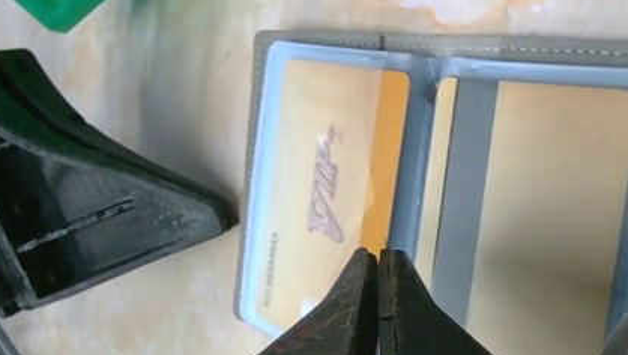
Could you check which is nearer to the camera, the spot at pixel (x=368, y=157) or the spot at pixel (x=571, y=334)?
The spot at pixel (x=571, y=334)

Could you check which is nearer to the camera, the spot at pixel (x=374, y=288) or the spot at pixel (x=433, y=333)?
The spot at pixel (x=433, y=333)

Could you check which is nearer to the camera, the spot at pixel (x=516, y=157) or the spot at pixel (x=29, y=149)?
The spot at pixel (x=516, y=157)

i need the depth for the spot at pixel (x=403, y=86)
17.5 cm

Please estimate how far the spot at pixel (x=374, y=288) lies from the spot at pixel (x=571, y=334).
5.1 cm

